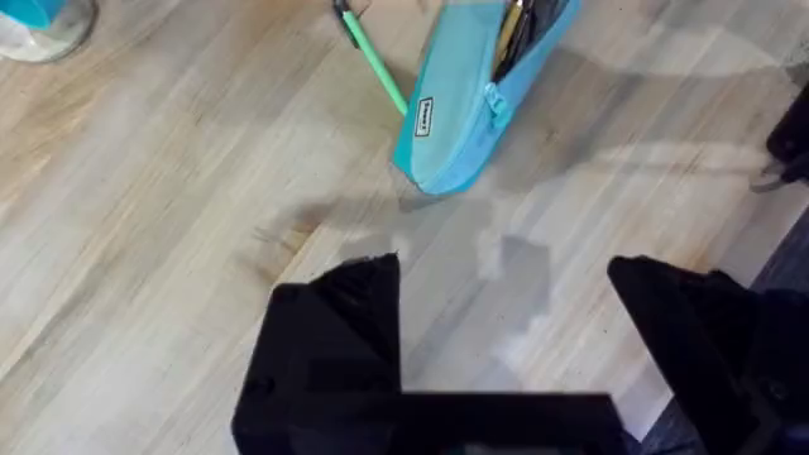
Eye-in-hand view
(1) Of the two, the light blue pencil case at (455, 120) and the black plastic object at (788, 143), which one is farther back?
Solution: black plastic object
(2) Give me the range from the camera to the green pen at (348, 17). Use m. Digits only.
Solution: 0.421
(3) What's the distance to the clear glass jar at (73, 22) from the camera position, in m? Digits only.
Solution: 0.408
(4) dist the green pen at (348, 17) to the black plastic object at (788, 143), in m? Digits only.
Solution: 0.426
